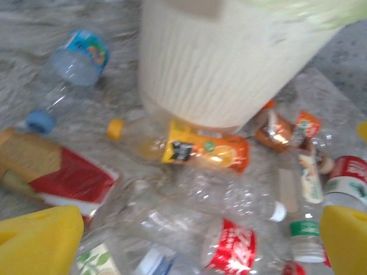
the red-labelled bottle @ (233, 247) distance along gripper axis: 11.4 cm
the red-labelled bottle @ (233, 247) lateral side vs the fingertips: Right
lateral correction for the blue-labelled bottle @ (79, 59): 18.0 cm left
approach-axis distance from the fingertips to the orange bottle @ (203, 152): 21.6 cm
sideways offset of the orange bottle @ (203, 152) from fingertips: 0.5 cm right
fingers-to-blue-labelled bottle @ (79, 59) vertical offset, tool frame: 1.4 cm up
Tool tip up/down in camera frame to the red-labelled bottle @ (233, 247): Down
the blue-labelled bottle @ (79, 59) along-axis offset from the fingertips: 29.1 cm
